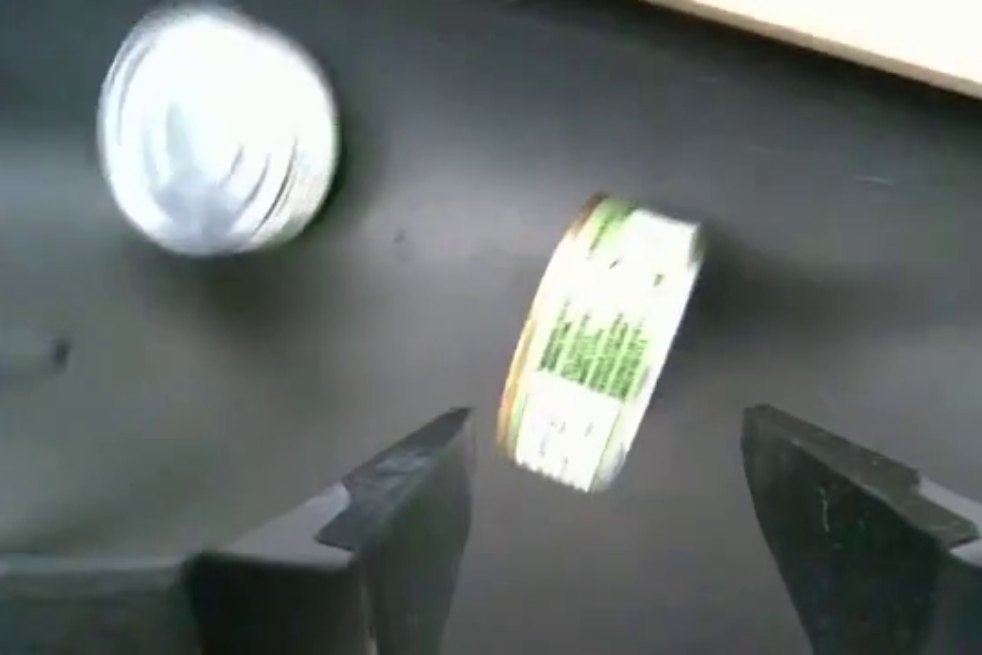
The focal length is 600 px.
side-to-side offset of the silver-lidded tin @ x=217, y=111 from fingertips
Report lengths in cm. 13.6 to the left
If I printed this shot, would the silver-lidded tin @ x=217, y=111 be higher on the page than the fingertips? yes
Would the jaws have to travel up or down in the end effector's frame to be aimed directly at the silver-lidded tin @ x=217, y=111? up
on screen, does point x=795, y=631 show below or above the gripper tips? below
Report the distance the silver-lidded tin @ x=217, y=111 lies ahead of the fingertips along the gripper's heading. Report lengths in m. 0.132
